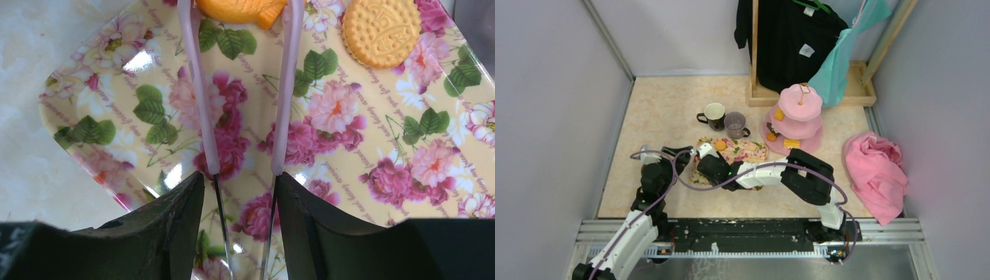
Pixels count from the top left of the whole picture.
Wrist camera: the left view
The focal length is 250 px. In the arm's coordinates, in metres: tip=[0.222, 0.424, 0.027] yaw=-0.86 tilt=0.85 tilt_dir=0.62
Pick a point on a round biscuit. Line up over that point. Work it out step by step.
Round biscuit: at (381, 23)
Where the gripper would land: (240, 175)
Error right in the picture ≈ 0.080 m
Error up in the picture ≈ 0.090 m
Picture right, in the arm's axes = (cos(yaw), sin(yaw)) = (cos(-0.86), sin(-0.86)) = (0.652, -0.758)
Picture up, in the arm's axes = (-sin(yaw), cos(yaw)) = (0.758, 0.652)
Move = error right × picture right + error up × picture up = 0.080 × (0.652, -0.758) + 0.090 × (0.758, 0.652) = (0.120, -0.002) m
Target = tip + move = (0.222, 0.424) + (0.120, -0.002) = (0.342, 0.422) m
Length of the move = √(0.120² + (-0.002)²) = 0.120 m
Already lined up (within 0.02 m)? 0.120 ≥ 0.02, so no
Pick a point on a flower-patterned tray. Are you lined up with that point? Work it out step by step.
Flower-patterned tray: at (374, 146)
Where the gripper would land: (240, 175)
Error right in the picture ≈ 0.085 m
Error up in the picture ≈ 0.018 m
Picture right, in the arm's axes = (cos(yaw), sin(yaw)) = (cos(-0.86), sin(-0.86)) = (0.652, -0.758)
Picture up, in the arm's axes = (-sin(yaw), cos(yaw)) = (0.758, 0.652)
Move = error right × picture right + error up × picture up = 0.085 × (0.652, -0.758) + 0.018 × (0.758, 0.652) = (0.069, -0.053) m
Target = tip + move = (0.222, 0.424) + (0.069, -0.053) = (0.291, 0.371) m
Length of the move = √(0.069² + (-0.053)²) = 0.087 m
Lined up (within 0.02 m)? 0.087 ≥ 0.02, so no
